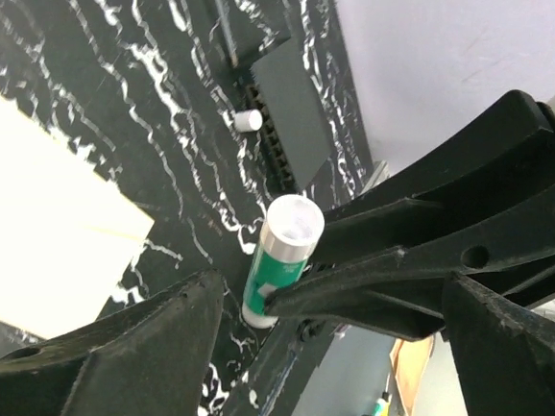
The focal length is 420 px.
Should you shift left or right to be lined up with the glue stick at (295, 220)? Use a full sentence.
Relative to the end effector, the glue stick falls on the left.
